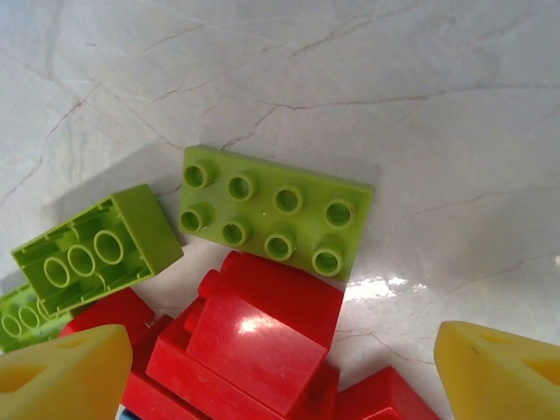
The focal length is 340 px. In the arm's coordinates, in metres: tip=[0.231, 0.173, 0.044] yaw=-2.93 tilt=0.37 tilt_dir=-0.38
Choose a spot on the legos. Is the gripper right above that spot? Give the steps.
Legos: at (262, 341)
Going straight down, the gripper lands at: (287, 328)
Gap right in the picture: about -0.007 m
Gap up in the picture: about -0.006 m
Picture right, in the arm's axes = (cos(yaw), sin(yaw)) = (cos(-2.93), sin(-2.93)) = (-0.978, -0.210)
Picture up, in the arm's axes = (-sin(yaw), cos(yaw)) = (0.210, -0.978)
Move = gap right * picture right + gap up * picture up = -0.007 * (-0.978, -0.210) + (-0.006) * (0.210, -0.978) = (0.006, 0.007) m
Target = tip + move = (0.231, 0.173) + (0.006, 0.007) = (0.237, 0.180) m
Distance to move = sqrt(0.006^2 + 0.007^2) = 0.009 m
Lined up (within 0.02 m)? 0.009 < 0.02, so yes
